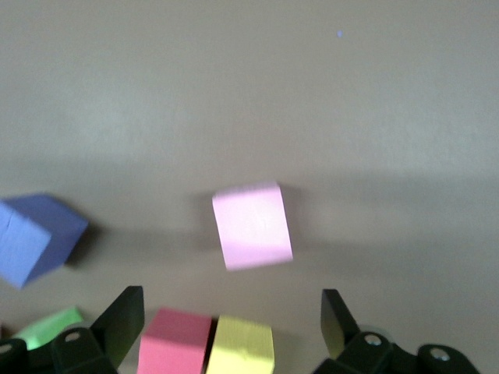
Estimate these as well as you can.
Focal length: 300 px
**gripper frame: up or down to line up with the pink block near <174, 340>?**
Down

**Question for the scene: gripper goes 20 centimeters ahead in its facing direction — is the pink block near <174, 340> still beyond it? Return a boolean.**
False

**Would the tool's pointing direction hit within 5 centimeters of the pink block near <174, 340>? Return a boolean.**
False

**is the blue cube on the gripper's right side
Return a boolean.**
False

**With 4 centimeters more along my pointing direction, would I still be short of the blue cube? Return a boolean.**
True

